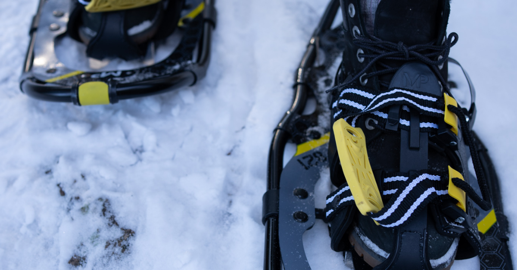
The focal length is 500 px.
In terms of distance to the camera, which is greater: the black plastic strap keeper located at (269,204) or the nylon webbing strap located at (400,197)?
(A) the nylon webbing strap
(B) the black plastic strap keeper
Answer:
B
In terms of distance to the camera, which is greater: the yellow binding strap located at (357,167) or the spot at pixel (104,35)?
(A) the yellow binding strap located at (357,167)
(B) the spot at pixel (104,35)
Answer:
B
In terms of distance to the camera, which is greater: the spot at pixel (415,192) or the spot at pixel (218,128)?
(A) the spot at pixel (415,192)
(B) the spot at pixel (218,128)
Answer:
B
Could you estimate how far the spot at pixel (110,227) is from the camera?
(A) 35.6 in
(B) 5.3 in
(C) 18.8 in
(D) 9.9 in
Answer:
C
